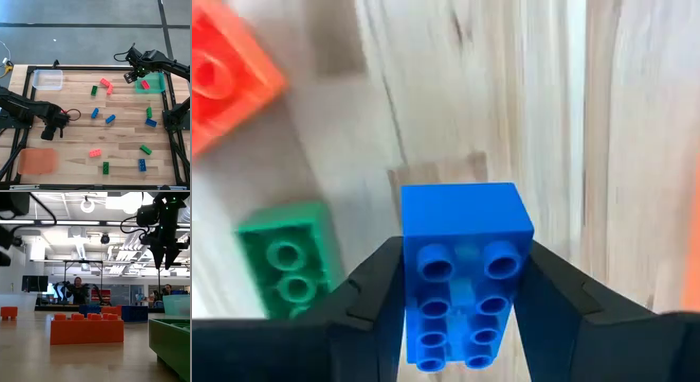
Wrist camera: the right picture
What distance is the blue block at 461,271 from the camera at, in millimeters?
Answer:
89 mm.
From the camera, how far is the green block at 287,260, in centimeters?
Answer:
13.6 cm.
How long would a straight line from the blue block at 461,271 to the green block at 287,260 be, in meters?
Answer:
0.083 m.
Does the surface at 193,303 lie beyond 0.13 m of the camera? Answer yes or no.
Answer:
Yes.
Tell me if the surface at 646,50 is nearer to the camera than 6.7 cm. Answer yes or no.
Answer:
No.
